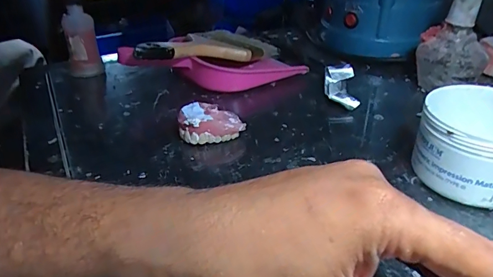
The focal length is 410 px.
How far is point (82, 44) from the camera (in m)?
0.480
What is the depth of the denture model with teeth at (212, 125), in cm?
38.4
